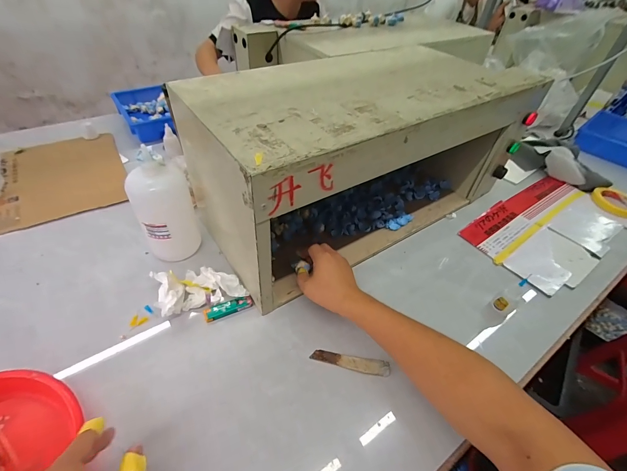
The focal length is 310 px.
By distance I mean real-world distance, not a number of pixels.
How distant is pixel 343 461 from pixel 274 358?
0.159m

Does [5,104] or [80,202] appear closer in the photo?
[80,202]

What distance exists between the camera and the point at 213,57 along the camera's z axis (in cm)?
103.8

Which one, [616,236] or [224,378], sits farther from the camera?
[616,236]

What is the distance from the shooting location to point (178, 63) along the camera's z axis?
187.7 centimetres

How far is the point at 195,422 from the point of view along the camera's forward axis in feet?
1.355

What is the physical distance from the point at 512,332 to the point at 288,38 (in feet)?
2.581

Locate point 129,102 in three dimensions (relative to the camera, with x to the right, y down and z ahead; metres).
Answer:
(-0.564, -0.406, 0.955)

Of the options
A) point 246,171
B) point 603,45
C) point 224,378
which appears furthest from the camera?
point 603,45

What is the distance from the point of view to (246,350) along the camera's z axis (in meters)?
0.482

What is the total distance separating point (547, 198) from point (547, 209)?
5.5 centimetres

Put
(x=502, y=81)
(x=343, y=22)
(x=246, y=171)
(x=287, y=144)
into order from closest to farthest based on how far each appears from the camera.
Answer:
1. (x=246, y=171)
2. (x=287, y=144)
3. (x=502, y=81)
4. (x=343, y=22)

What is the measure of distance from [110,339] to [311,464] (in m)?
0.343

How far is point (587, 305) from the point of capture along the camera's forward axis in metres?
0.575

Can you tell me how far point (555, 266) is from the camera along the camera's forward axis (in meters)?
0.624

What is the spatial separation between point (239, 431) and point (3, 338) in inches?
15.26

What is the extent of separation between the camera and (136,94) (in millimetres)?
970

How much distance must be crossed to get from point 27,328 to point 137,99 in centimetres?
75.5

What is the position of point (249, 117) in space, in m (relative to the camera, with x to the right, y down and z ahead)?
(-0.086, -0.158, 0.418)

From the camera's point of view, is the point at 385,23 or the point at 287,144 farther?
the point at 385,23

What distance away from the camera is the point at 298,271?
21.54 inches

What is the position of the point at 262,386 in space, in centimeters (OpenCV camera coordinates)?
(-7.2, 21.5, 44.2)

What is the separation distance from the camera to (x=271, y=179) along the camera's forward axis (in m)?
0.349
